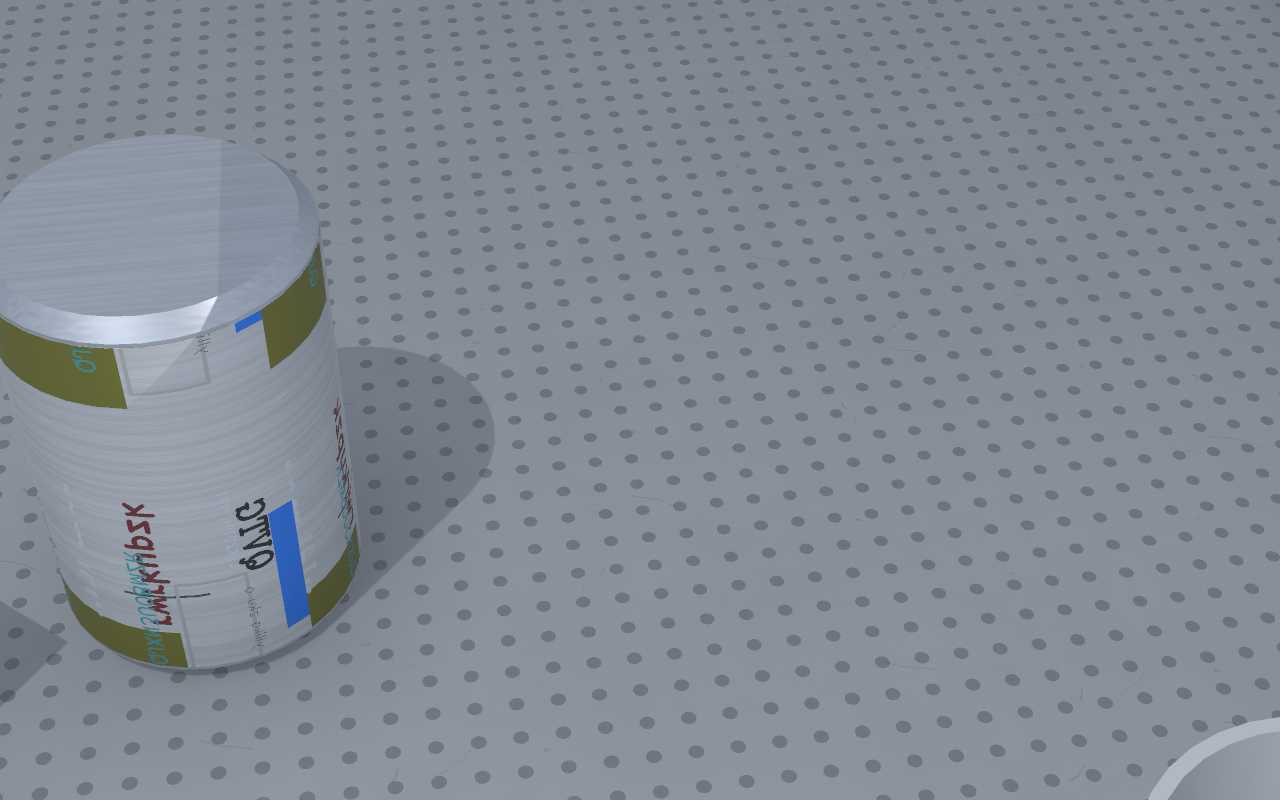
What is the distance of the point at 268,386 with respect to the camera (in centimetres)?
39.3

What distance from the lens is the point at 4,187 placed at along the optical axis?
0.590m

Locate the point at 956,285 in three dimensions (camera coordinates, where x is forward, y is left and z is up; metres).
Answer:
(0.558, -0.097, 0.035)

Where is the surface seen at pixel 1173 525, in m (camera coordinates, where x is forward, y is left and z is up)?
(0.483, -0.141, -0.033)

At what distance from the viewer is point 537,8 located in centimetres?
67.9

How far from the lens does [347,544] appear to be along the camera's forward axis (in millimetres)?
450

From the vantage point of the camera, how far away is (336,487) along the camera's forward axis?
434 mm

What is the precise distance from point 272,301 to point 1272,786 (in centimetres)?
22.0

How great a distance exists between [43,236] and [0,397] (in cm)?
14.1

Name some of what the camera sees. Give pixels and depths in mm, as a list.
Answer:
- can (180, 396): 381 mm

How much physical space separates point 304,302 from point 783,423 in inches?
6.51

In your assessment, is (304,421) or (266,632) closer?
(304,421)

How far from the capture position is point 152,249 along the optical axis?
0.386m

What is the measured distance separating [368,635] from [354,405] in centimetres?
8.6

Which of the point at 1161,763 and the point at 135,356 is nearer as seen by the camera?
the point at 135,356

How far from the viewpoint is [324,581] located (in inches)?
17.42

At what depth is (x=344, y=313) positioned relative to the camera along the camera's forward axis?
21.43 inches

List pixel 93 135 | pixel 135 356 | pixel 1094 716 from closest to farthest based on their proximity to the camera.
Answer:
pixel 135 356
pixel 1094 716
pixel 93 135
